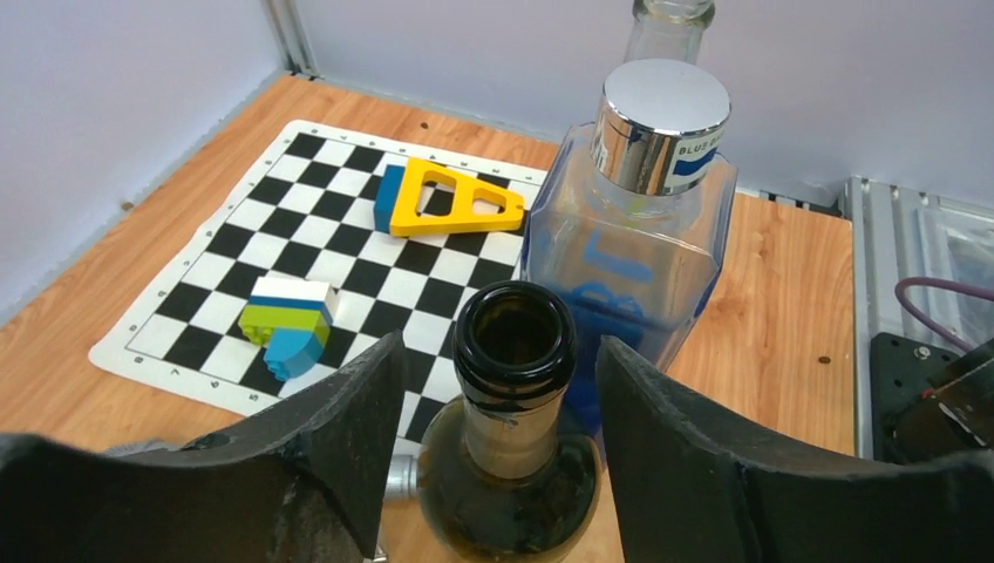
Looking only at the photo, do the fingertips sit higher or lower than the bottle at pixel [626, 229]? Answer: Lower
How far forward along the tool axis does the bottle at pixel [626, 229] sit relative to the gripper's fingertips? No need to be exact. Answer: 1 in
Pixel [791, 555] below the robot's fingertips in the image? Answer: Yes
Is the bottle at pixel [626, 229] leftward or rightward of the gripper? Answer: Right
